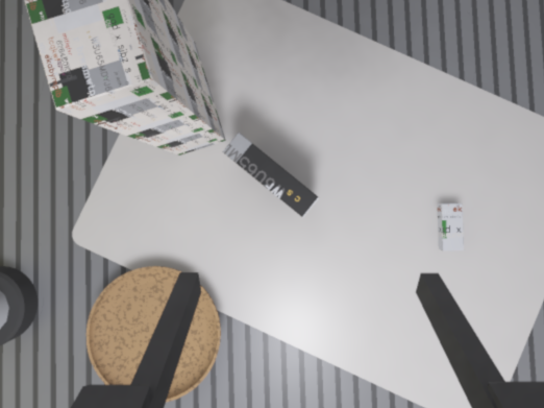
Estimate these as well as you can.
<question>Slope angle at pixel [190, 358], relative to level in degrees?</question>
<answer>2</answer>
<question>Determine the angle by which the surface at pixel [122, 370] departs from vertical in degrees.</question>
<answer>69</answer>
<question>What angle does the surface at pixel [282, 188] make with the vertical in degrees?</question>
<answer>90</answer>
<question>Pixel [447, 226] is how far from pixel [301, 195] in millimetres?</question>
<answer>186</answer>
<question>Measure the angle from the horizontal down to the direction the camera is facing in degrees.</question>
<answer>86</answer>
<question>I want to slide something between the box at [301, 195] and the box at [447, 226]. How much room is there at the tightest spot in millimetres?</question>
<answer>149</answer>
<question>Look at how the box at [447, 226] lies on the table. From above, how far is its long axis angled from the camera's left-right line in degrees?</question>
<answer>89</answer>
